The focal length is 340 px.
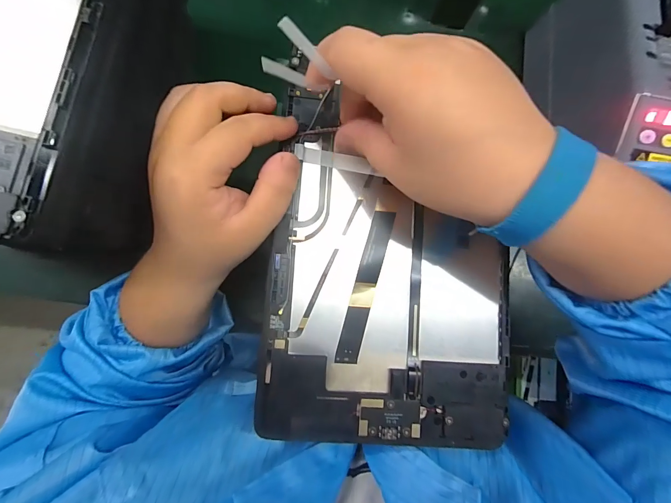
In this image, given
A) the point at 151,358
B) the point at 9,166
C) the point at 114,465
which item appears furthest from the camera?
the point at 151,358

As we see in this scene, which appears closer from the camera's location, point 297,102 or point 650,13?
point 297,102

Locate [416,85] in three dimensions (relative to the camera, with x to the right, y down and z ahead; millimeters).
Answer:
(32, -65, 132)

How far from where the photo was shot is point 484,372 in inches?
7.95

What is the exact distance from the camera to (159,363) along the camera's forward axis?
229mm

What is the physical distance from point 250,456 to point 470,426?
0.441ft

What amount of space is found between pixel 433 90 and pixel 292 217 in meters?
0.103

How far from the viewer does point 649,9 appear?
0.248m

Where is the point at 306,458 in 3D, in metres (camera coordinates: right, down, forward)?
(-0.017, 0.125, 0.203)

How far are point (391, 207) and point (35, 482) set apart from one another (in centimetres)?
23.8

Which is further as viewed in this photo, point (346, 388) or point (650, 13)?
point (650, 13)

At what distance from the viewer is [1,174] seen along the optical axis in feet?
0.446

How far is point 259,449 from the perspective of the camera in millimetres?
212

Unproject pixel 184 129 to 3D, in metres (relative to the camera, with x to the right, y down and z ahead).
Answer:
(-0.078, -0.063, 0.174)

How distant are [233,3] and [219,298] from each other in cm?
30.4

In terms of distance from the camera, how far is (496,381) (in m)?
0.201

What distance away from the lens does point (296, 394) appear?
0.190 m

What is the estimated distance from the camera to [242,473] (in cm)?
20.1

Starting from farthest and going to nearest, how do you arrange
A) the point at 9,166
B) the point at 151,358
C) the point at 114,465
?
the point at 151,358 → the point at 114,465 → the point at 9,166

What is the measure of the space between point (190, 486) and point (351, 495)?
0.094m

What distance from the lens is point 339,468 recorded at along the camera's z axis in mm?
212

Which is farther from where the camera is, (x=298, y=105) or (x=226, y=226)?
(x=298, y=105)
